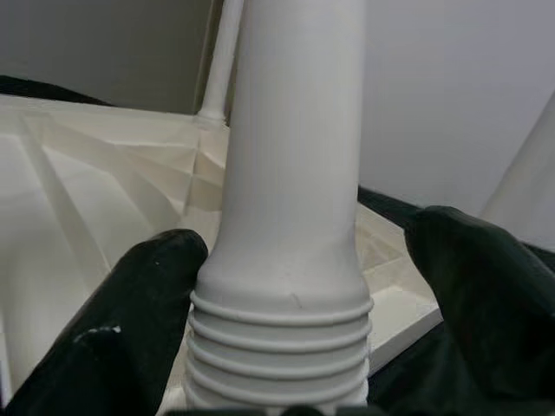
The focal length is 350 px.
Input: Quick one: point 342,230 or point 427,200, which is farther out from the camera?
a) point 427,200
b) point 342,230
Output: a) point 427,200
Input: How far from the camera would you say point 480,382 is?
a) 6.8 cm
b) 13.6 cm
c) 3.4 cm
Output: a) 6.8 cm
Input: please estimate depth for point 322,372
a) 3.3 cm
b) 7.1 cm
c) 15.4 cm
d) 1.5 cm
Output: b) 7.1 cm
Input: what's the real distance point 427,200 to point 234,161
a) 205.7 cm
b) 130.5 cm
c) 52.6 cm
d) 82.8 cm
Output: c) 52.6 cm
